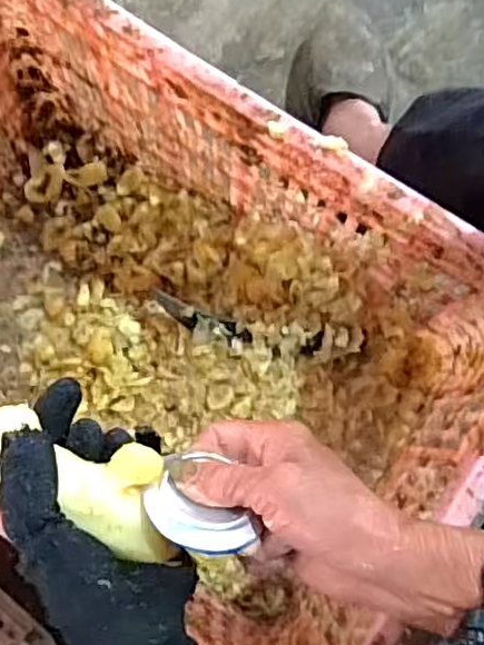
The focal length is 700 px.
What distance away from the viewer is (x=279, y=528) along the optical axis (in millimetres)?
324

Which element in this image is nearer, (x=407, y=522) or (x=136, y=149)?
(x=407, y=522)

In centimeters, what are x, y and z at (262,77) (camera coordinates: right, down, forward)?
(1.8, -26.1, 79.7)

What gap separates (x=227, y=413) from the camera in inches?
25.22

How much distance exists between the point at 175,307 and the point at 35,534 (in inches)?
14.23

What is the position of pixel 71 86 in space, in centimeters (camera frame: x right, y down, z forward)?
(-15.8, -21.4, 66.1)

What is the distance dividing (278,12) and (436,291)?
0.41 m

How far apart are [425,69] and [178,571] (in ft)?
2.10

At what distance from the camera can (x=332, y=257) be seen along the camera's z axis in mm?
618

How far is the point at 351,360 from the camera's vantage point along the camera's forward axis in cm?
65.1

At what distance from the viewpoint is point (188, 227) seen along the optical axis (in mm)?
702

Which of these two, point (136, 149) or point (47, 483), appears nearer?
point (47, 483)

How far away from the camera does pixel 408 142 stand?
23.55 inches

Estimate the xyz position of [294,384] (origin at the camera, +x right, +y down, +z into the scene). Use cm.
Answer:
(4.6, 5.8, 63.7)

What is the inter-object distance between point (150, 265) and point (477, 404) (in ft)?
1.11

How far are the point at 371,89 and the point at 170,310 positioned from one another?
0.980 ft

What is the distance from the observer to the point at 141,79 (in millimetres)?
544

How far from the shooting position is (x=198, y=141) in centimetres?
59.2

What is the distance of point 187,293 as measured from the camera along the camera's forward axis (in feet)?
2.25

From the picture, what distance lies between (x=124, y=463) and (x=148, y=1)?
2.036ft
